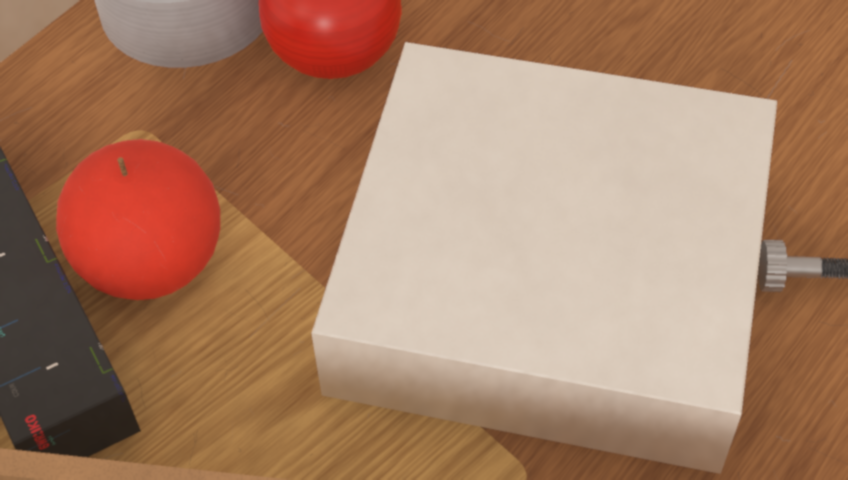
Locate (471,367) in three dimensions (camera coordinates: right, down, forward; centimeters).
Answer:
(2.0, 5.2, 57.7)

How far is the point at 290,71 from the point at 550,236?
0.662 ft

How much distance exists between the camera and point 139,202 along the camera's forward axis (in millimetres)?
611

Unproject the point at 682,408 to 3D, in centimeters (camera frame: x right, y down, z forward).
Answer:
(10.4, 6.8, 56.5)

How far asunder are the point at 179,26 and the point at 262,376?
197 mm

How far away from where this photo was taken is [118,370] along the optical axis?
63.8 centimetres

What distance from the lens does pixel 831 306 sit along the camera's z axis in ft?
2.136

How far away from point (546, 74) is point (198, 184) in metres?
0.171

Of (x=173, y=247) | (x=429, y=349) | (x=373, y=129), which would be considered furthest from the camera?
(x=373, y=129)

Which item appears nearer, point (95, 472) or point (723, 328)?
point (95, 472)

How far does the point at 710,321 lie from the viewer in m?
0.583

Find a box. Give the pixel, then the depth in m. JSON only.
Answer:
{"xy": [553, 256], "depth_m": 0.603}

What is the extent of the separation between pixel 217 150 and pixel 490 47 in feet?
0.510

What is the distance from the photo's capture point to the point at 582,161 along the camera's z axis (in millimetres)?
632

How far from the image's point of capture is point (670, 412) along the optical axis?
1.869 feet

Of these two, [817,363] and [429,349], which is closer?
[429,349]

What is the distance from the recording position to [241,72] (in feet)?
2.433

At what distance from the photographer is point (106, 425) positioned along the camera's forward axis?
0.602m
